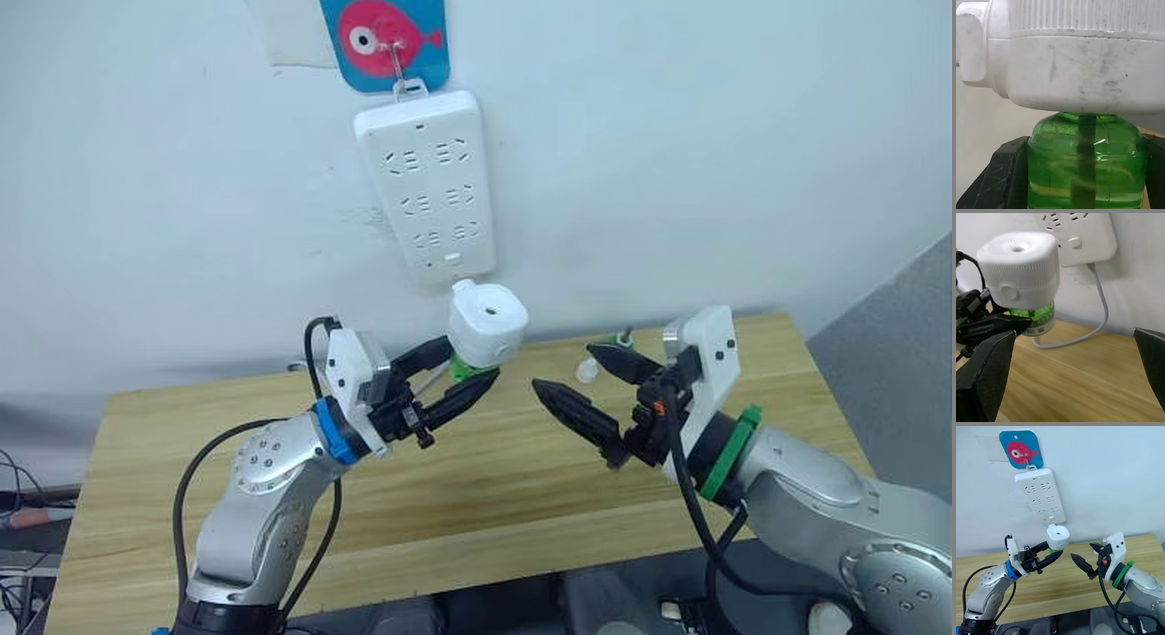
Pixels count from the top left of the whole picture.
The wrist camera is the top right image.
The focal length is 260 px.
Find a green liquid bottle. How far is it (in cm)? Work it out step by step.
Position in the image: (1084, 182)
Edge pixels: (1027, 171), (1145, 177)
Apparent span = √((1145 - 1027)² + (177 - 171)²) = 118 px
Physical span ≈ 3.8 cm
Distance from the camera = focal length · physical span / apparent span = 260 · 3.8 / 118 = 8.4 cm
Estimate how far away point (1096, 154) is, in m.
0.078
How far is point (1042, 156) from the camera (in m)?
0.082
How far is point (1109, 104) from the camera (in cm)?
6.4
